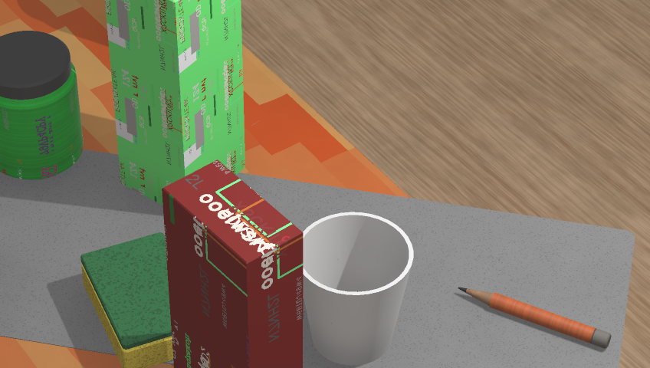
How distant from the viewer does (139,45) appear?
1.312m

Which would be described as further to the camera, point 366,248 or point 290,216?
point 290,216

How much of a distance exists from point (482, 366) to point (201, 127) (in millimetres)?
271

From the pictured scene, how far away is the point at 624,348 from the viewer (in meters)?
2.324

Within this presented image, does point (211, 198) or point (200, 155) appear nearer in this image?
point (211, 198)

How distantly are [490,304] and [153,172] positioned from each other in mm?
273

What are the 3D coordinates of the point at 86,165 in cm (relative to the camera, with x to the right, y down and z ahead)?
(-18.6, -1.4, 144.0)

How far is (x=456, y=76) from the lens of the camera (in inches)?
107.30

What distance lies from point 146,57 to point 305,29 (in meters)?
1.501

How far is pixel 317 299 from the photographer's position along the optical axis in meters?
1.243

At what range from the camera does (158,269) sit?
1.312 meters

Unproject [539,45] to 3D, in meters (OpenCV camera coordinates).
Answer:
(0.322, -0.208, 2.782)

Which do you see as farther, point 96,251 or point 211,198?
point 96,251

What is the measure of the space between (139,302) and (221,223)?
0.615 feet

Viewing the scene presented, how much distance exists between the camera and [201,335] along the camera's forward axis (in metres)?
1.197

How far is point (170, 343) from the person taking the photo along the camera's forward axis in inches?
50.23

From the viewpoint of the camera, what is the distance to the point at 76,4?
1.596 metres
